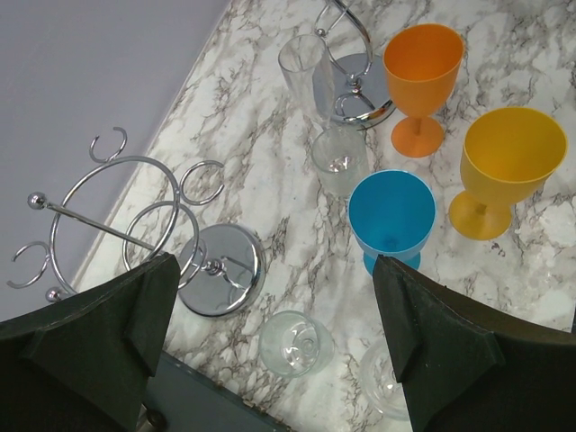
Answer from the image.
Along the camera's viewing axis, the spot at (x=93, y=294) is 98 mm out.
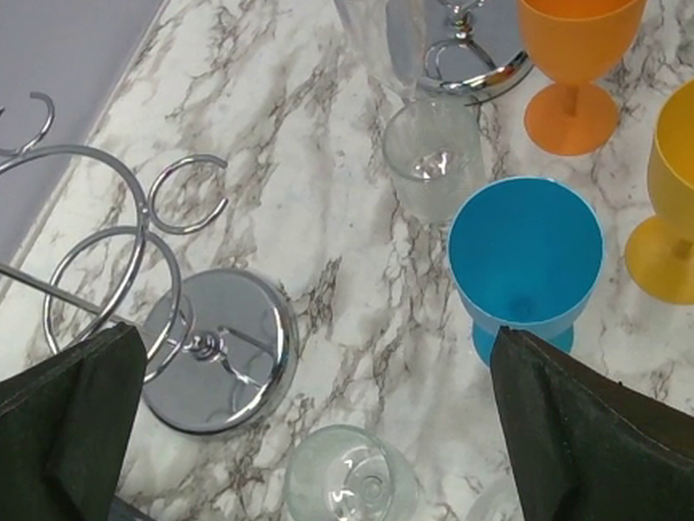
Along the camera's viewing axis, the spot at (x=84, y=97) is 685 mm out.
